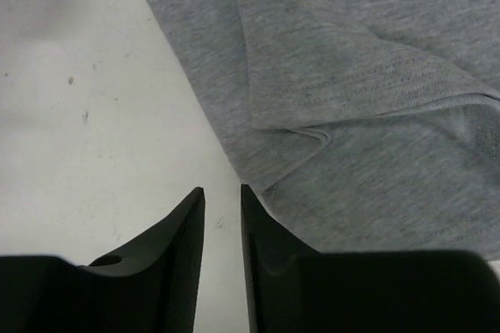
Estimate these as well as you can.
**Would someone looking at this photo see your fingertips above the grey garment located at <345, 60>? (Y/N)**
N

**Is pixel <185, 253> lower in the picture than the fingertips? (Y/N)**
Y

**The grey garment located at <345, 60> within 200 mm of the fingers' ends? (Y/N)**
Y

